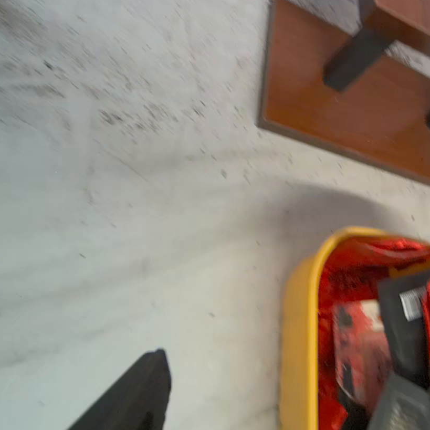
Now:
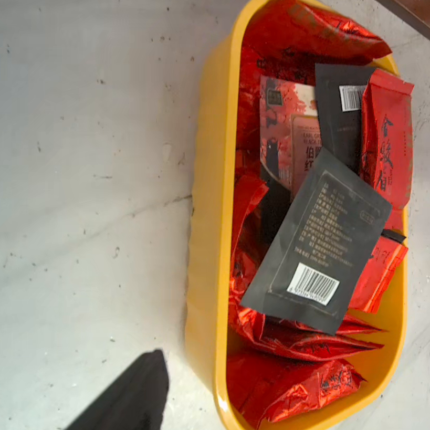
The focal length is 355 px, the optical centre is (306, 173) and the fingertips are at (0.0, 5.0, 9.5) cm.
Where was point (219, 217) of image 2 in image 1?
out of view
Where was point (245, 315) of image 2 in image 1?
out of view
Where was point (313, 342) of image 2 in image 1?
out of view
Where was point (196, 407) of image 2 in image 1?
out of view
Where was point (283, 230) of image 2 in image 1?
out of view
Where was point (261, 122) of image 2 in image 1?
[336, 346]
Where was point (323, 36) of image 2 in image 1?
[381, 258]
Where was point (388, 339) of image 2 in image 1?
out of view
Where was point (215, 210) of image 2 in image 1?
out of view
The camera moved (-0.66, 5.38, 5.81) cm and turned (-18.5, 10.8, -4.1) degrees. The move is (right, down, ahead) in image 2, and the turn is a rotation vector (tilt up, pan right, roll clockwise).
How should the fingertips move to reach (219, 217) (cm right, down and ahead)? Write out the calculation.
Match in image 1: out of view, so can't triangulate
Estimated depth: about 17.7 cm
Right of the camera = (x - centre x) * depth / focal length = (219 - 306) * 17.7 / 355 = -4.3 cm
Down from the camera = (y - centre y) * depth / focal length = (217 - 173) * 17.7 / 355 = 2.2 cm
From the fingertips = (right, down, depth) - fingertips = (-4.3, 2.2, 17.7) - (0.0, 5.0, 9.5) = (-4.3, -2.8, 8.2) cm
Between the fingers? no
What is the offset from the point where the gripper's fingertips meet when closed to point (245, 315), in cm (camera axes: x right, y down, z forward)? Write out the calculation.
Match in image 1: out of view, so can't triangulate
Estimated depth: about 18.6 cm
Right of the camera: about -3.2 cm
Down from the camera: about 7.0 cm
From the fingertips = (right, down, depth) - fingertips = (-3.2, 7.0, 18.6) - (0.0, 5.0, 9.5) = (-3.2, 2.0, 9.1) cm
Between the fingers? no
